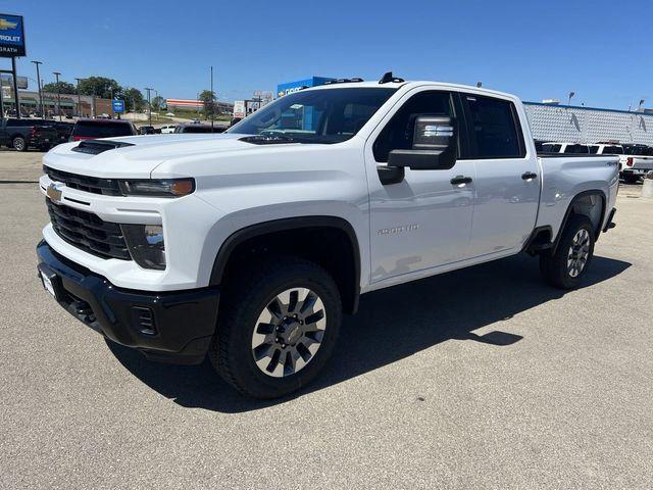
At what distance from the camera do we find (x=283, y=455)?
2.60m

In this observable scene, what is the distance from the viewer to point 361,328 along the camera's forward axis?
4.33 metres

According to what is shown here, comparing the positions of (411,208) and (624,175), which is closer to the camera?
(411,208)

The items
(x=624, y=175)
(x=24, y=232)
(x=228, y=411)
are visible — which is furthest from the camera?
(x=624, y=175)

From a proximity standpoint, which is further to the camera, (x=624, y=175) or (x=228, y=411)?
(x=624, y=175)

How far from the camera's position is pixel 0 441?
260 cm

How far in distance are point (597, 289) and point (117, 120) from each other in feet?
41.7

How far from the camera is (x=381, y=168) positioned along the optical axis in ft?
10.7

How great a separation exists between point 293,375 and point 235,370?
43 centimetres

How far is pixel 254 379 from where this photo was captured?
296 centimetres

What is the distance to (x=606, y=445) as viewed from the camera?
2.80m

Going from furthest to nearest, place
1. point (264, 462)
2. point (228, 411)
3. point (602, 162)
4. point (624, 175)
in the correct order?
point (624, 175) > point (602, 162) > point (228, 411) > point (264, 462)

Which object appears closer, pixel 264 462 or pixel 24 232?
pixel 264 462

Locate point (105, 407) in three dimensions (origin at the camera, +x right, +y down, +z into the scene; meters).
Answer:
(-1.30, 0.96, 2.96)

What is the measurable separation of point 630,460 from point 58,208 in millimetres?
3587

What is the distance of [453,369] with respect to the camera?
11.9 feet

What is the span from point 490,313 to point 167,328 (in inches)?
129

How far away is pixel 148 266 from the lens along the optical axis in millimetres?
2570

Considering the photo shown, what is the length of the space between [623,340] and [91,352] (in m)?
4.30

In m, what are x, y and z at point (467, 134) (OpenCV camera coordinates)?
(1.14, -0.89, 4.06)

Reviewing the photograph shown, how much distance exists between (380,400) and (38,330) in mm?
2731

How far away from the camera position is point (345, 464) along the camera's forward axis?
255 centimetres

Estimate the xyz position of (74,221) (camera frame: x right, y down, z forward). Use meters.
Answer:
(-1.46, -0.14, 2.92)
